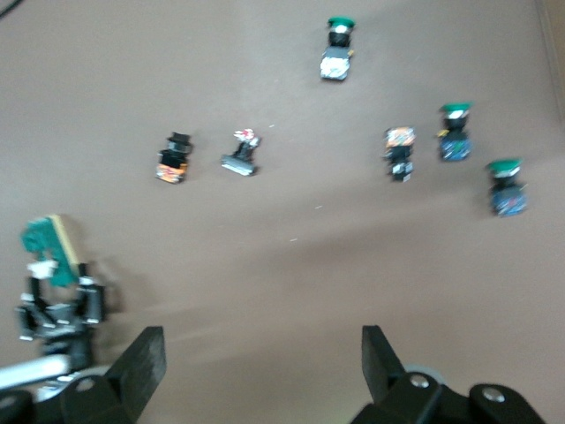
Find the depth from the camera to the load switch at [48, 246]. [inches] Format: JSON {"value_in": 22.2}
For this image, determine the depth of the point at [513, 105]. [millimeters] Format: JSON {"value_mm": 484}
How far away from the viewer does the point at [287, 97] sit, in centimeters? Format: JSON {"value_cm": 51.1}
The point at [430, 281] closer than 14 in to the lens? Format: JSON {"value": false}
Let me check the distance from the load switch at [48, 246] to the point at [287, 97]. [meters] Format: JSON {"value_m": 0.461}
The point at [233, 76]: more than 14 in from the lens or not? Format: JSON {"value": true}
